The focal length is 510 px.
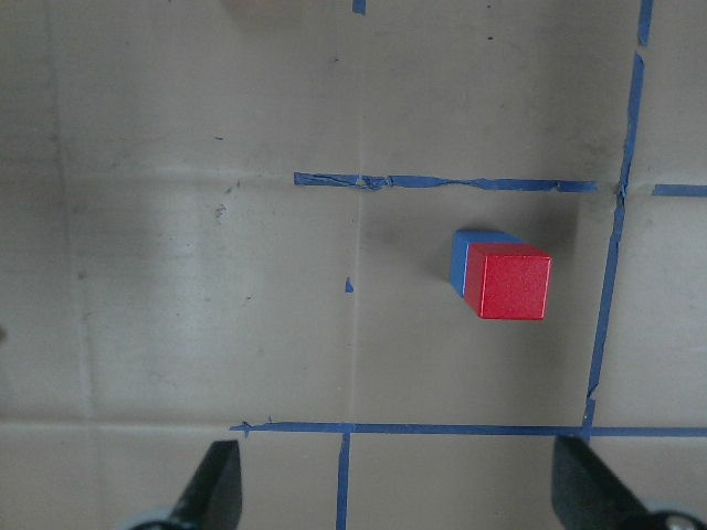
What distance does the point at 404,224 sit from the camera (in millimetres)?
456

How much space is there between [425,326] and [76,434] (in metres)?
0.354

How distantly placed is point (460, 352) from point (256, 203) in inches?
9.16

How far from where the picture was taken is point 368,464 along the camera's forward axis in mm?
511

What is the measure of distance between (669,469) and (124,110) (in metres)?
0.620

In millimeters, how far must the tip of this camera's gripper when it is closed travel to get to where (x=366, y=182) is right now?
313

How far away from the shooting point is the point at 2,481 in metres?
0.508

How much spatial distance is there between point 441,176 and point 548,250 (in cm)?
11.9

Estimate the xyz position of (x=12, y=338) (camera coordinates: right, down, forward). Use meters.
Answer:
(-0.317, 0.068, 0.473)

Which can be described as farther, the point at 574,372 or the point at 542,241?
the point at 574,372

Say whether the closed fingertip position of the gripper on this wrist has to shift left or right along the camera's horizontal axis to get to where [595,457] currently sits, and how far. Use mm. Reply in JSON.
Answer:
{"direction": "right", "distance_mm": 49}

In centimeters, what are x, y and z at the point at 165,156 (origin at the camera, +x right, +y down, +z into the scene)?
(-16.2, -9.3, 43.8)

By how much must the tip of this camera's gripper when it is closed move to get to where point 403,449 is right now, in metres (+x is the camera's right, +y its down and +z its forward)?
(0.036, 0.125, 0.348)

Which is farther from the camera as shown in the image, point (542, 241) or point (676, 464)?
point (676, 464)

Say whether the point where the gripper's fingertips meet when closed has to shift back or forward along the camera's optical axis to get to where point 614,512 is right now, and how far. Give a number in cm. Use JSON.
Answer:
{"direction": "back", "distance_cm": 5.0}

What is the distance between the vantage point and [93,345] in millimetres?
476

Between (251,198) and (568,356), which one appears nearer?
(251,198)

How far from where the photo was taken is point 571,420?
0.504 metres

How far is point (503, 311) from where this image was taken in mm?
371

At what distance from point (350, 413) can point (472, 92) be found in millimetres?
314

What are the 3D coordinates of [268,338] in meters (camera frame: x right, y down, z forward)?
(-0.081, 0.068, 0.478)

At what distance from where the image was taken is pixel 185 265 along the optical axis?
18.13 inches

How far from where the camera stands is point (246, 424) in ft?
1.635

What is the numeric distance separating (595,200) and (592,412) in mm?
208

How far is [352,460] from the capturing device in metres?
0.510
